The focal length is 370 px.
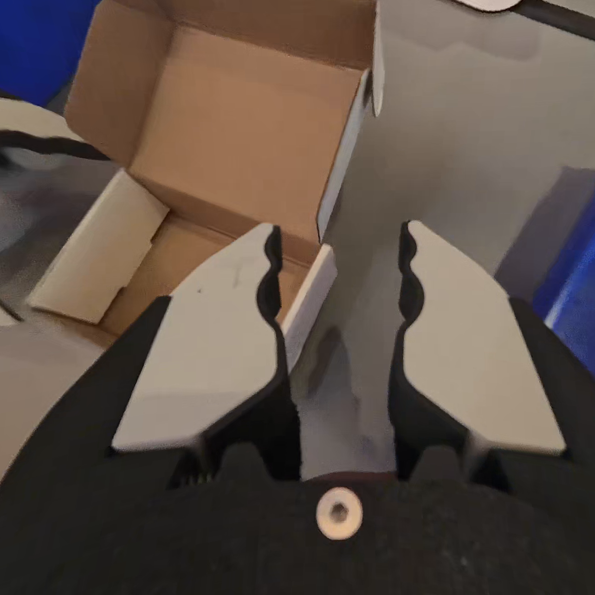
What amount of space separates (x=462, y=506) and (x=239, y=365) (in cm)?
4.5

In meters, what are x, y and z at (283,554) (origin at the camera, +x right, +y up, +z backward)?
(-0.001, -0.031, -0.050)

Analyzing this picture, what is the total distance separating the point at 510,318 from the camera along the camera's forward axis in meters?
0.081

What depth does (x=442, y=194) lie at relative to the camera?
265 mm

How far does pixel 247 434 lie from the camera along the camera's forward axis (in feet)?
0.242

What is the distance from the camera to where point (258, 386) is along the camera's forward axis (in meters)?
0.074

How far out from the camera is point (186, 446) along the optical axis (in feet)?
0.220

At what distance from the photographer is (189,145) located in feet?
0.781

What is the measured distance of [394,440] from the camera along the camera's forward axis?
241mm

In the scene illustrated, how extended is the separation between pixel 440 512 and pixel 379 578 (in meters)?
0.011

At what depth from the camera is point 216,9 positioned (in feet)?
0.653

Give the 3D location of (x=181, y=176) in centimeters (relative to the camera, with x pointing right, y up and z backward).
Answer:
(-7.2, 7.9, -24.3)

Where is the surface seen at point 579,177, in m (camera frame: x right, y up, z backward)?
(0.209, 0.089, -0.244)

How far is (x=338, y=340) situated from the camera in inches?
10.27
